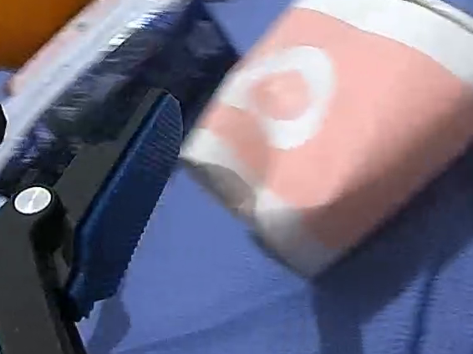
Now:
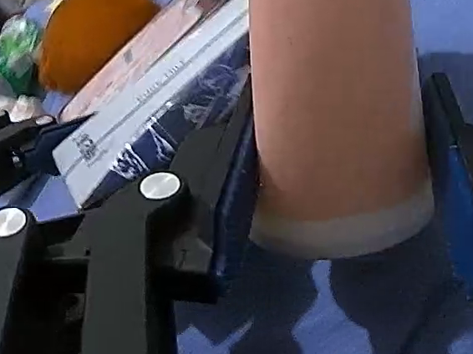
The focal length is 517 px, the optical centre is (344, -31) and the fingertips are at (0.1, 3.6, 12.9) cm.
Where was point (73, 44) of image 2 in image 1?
[18, 16]
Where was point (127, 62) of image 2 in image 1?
[81, 33]
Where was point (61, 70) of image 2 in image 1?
[3, 43]
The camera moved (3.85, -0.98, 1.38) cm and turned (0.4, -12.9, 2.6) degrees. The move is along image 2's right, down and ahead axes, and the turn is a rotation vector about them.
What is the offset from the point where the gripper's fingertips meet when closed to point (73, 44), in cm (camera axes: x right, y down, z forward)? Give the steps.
Same point in image 1: (18, 16)
Lens distortion: too large to triangulate
Estimated depth ≈ 29.5 cm
Right of the camera ≈ -17.3 cm
Down from the camera ≈ 4.8 cm
From the fingertips = (right, down, depth) - fingertips = (-17.3, 4.8, 29.5) - (0.1, 3.6, 12.9) = (-17.4, 1.2, 16.6) cm
Between the fingers? no
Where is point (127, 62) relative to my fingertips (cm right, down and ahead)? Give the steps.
Same point in image 1: (81, 33)
Lens distortion: too large to triangulate
Estimated depth ≈ 27.1 cm
Right of the camera ≈ -12.3 cm
Down from the camera ≈ 5.2 cm
From the fingertips = (right, down, depth) - fingertips = (-12.3, 5.2, 27.1) - (0.1, 3.6, 12.9) = (-12.4, 1.6, 14.2) cm
Between the fingers? no
